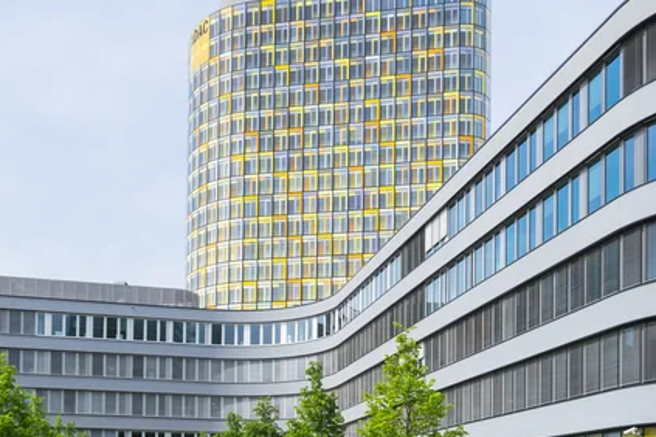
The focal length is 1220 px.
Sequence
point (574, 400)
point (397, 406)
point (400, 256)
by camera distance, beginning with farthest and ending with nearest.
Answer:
point (400, 256), point (574, 400), point (397, 406)

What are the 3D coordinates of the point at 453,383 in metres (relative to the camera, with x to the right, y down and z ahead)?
(6.61, 8.69, 64.36)

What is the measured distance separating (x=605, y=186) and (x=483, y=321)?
636 inches

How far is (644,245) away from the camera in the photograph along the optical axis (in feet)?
136

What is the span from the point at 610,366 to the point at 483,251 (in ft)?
56.9

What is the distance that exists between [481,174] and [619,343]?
1973 cm

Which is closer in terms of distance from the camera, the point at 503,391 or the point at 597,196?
the point at 597,196

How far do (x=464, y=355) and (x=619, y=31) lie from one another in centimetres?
2344

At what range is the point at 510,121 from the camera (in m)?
56.3

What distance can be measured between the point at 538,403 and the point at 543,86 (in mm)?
13333

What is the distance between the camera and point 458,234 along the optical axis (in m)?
64.9

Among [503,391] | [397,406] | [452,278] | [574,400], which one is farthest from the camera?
[452,278]

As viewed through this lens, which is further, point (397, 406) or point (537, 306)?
point (537, 306)

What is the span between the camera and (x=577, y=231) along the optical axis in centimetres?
4668

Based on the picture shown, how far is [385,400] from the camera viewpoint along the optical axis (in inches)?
1549

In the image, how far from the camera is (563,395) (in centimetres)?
4786

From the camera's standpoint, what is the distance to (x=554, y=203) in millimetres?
50331

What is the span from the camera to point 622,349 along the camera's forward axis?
4245 cm

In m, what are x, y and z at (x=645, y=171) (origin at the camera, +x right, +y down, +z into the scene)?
(10.71, -1.59, 41.65)

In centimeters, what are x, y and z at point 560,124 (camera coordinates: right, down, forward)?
(945, -381, 5017)

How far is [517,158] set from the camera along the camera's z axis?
183 feet

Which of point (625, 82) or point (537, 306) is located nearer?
point (625, 82)

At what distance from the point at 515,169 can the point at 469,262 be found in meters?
8.41
